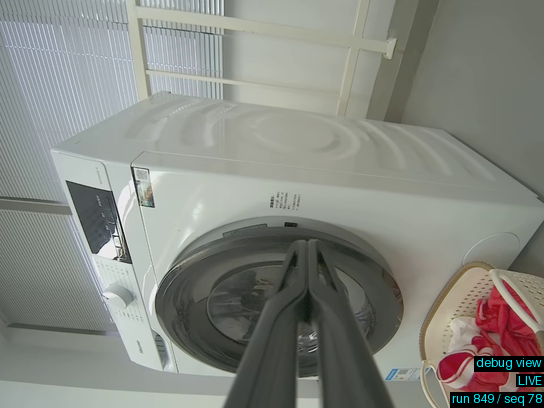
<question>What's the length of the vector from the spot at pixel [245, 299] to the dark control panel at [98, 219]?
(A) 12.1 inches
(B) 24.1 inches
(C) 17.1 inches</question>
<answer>A</answer>
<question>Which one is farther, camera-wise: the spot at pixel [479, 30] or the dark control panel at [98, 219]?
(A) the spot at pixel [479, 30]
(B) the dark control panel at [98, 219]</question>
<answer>A</answer>
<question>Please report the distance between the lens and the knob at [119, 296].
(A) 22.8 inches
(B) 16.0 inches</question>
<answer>A</answer>
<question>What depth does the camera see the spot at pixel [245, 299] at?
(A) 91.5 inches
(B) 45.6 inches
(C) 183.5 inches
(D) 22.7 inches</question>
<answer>D</answer>
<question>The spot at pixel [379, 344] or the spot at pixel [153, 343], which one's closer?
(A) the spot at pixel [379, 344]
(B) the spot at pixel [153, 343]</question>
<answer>A</answer>
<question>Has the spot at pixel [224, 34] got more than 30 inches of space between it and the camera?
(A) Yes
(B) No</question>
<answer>A</answer>
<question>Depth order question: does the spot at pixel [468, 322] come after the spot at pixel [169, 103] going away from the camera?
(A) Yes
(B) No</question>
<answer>B</answer>
